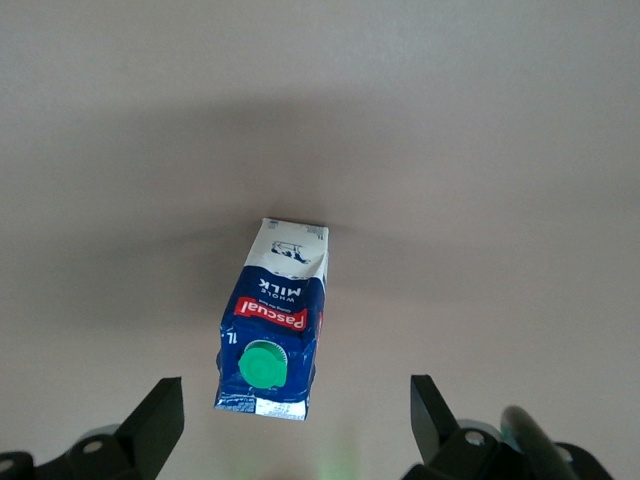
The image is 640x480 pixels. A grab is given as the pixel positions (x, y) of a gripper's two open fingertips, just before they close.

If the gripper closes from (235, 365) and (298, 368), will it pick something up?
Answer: No

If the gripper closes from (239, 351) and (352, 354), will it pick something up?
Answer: No

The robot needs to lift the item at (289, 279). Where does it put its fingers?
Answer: [[208, 347], [326, 359]]

